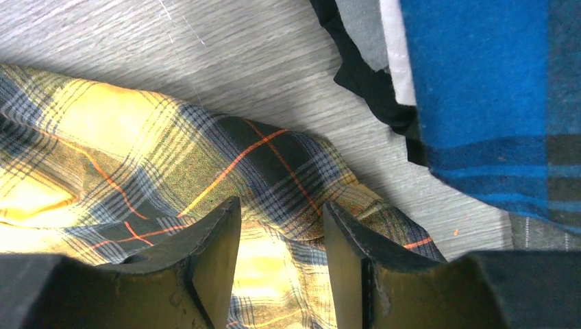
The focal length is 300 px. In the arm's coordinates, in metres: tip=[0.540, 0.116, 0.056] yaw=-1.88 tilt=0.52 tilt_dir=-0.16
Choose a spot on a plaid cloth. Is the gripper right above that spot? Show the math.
Plaid cloth: pixel (124, 160)
Spot straight below the gripper: (282, 196)
Gap right in the picture ≈ -0.092 m
Gap up in the picture ≈ 0.014 m
Picture right, in the arm's axes = (cos(yaw), sin(yaw)) = (cos(-1.88), sin(-1.88)) = (-0.304, -0.953)
Picture up, in the arm's axes = (-sin(yaw), cos(yaw)) = (0.953, -0.304)
Move = gap right × picture right + gap up × picture up = -0.092 × (-0.304, -0.953) + 0.014 × (0.953, -0.304) = (0.041, 0.083) m
Target = tip + move = (0.540, 0.116) + (0.041, 0.083) = (0.581, 0.199) m
Length of the move = √(0.041² + 0.083²) = 0.093 m
Lined up (within 0.02 m)? 0.093 ≥ 0.02, so no
